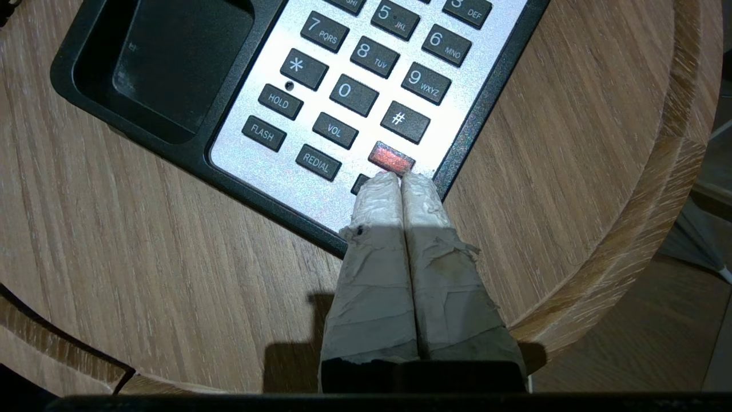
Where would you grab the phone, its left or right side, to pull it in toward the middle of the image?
right
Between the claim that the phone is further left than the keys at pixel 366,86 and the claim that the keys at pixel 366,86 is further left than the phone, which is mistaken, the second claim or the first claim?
the second claim
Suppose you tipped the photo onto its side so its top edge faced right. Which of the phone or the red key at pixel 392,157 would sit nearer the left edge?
the red key
